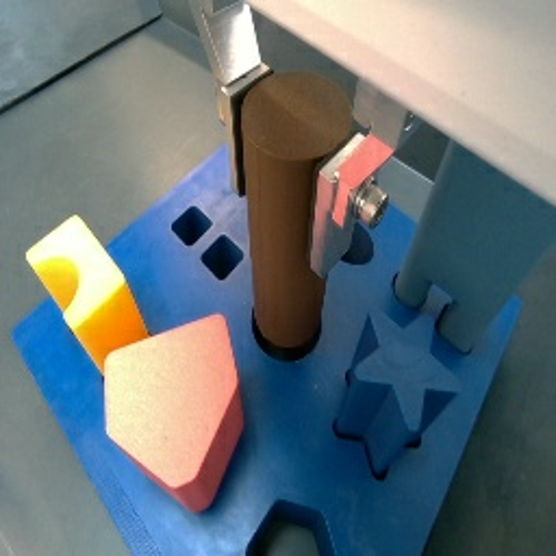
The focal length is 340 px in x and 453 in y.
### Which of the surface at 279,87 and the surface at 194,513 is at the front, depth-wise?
the surface at 279,87

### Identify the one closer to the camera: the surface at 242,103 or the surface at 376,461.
the surface at 242,103

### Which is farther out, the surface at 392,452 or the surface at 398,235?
the surface at 398,235

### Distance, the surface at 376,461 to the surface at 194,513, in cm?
9.0 cm

